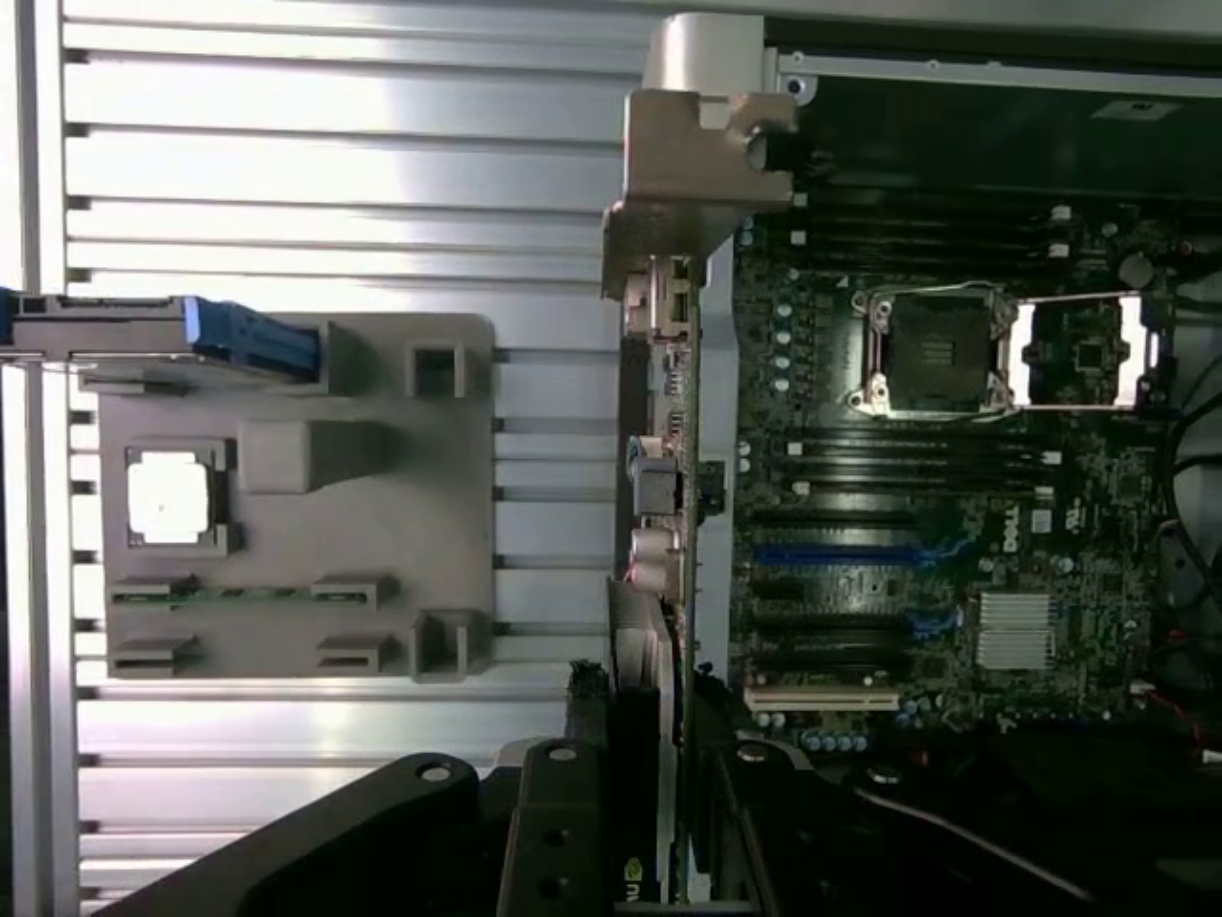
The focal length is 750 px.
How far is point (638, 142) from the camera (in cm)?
10.5
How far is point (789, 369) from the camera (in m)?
0.42
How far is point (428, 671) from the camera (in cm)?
40.3
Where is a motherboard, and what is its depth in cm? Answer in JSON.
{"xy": [957, 371], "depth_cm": 42.6}
